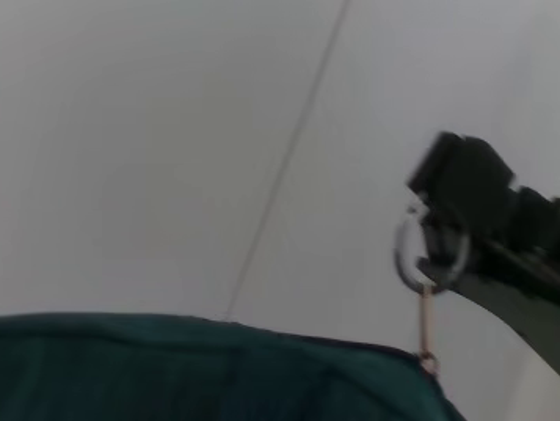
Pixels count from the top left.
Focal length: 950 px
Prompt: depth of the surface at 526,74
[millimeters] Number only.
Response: 1076

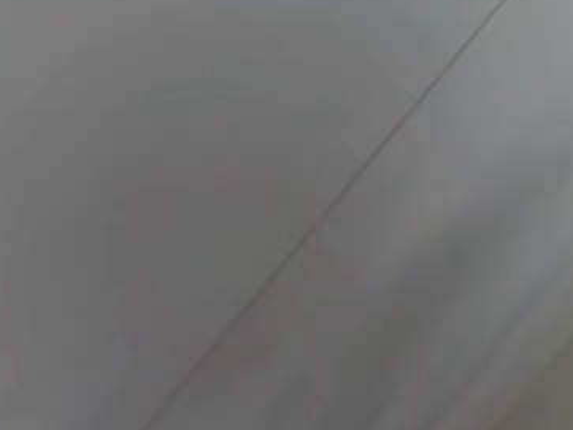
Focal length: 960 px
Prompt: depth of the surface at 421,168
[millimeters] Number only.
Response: 753

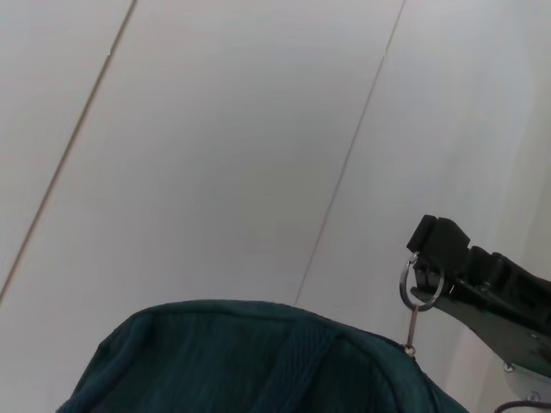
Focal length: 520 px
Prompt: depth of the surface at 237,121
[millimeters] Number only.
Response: 537

